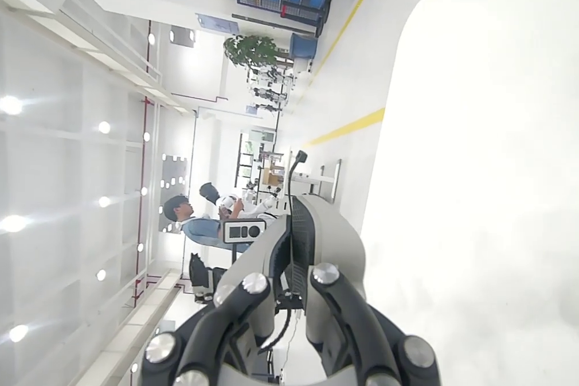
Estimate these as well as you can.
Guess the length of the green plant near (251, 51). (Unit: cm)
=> About 109.8 cm
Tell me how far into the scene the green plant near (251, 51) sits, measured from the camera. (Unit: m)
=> About 5.056 m
